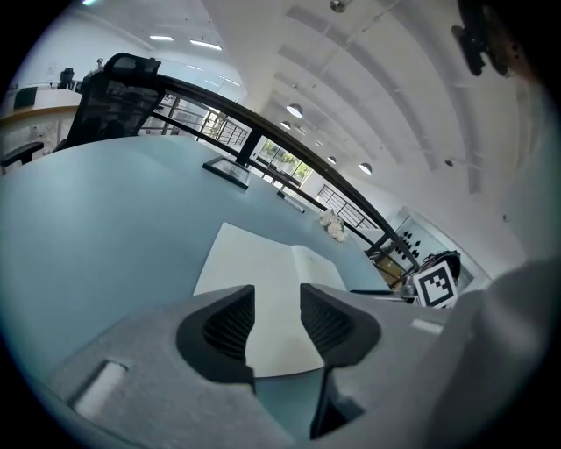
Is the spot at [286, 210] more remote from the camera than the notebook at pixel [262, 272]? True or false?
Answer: True
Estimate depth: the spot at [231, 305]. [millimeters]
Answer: 77 mm
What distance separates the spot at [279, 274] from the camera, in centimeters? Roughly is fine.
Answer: 20 cm
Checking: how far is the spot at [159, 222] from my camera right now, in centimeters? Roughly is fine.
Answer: 14 cm
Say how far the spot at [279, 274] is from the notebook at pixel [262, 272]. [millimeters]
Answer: 29 mm
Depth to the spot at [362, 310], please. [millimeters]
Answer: 57 mm
